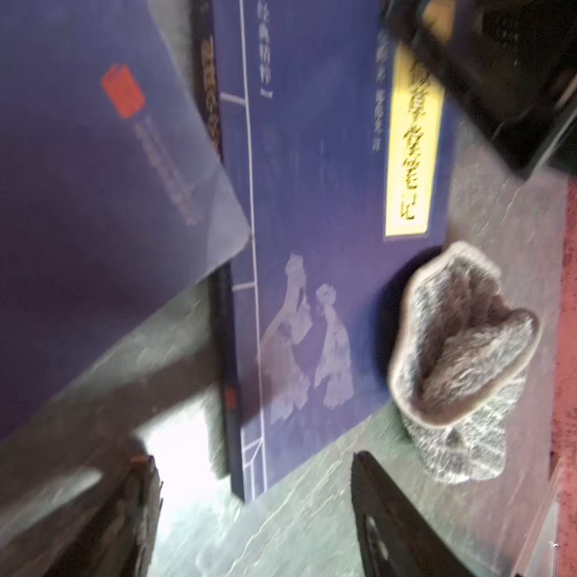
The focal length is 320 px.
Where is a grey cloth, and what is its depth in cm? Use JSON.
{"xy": [466, 347], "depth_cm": 16.0}
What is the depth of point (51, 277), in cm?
6.5
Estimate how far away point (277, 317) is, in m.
0.115
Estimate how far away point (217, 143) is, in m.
0.093
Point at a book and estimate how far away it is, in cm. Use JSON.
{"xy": [328, 115], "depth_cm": 11.9}
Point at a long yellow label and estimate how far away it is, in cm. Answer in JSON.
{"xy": [418, 94], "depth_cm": 14.4}
